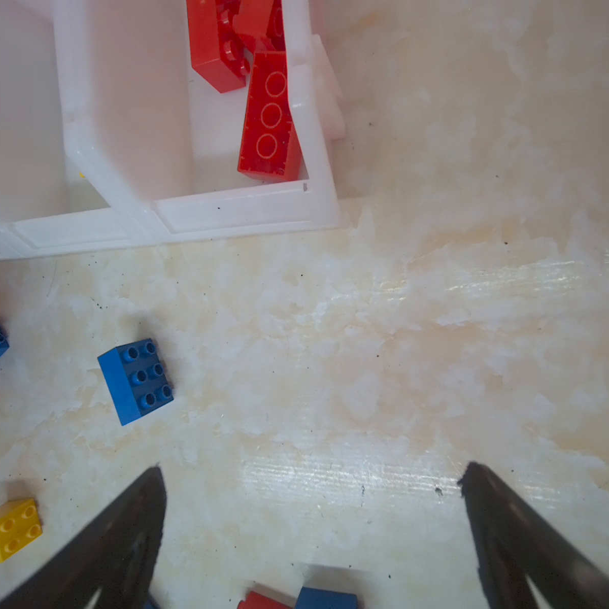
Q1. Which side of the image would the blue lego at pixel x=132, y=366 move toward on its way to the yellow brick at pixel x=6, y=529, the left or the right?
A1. left

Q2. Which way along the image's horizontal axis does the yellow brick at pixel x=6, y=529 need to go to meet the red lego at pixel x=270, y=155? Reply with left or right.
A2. right

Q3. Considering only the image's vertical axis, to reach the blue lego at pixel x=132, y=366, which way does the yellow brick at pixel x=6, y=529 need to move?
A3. up

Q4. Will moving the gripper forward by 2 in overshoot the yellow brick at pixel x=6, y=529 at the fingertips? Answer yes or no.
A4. no

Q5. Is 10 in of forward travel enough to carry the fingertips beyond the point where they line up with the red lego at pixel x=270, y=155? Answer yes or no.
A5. yes

